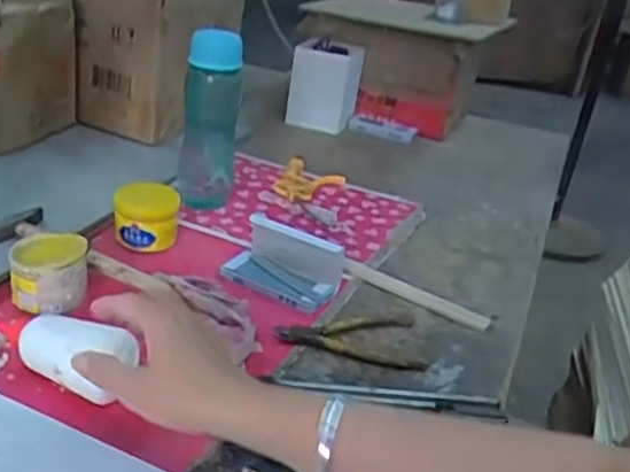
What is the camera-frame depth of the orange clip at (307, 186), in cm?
111.6
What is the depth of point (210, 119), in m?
0.99
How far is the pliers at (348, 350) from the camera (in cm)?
74.3
